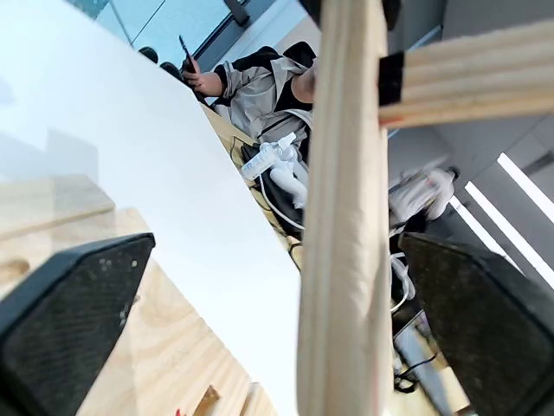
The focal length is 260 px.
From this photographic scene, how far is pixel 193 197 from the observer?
0.35 m

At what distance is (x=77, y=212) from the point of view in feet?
0.61

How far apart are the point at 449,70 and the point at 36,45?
1.293 feet

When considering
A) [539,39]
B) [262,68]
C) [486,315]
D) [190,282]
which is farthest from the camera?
[262,68]

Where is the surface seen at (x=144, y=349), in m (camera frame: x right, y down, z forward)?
(-0.081, 0.077, 0.161)

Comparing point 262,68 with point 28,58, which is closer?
point 28,58

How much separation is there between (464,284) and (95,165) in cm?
29.8

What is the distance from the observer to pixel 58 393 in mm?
54

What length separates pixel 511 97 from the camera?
87mm

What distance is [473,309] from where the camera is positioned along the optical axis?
62mm

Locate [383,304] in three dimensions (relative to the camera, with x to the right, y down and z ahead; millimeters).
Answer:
(34, 25, 83)

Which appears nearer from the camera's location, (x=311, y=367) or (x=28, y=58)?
(x=311, y=367)

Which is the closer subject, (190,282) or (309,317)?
(309,317)

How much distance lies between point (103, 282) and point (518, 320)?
0.09 metres

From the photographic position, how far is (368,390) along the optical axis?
77 mm

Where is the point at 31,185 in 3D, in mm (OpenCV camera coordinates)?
(-161, -26, 172)

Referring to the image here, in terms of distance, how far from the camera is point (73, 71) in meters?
0.30

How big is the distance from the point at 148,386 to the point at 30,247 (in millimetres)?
105

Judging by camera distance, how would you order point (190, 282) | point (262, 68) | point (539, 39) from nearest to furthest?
point (539, 39), point (190, 282), point (262, 68)

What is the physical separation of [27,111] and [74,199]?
0.366 ft

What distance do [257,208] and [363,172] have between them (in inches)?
16.93

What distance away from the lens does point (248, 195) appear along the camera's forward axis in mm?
519

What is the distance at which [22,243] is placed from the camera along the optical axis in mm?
148
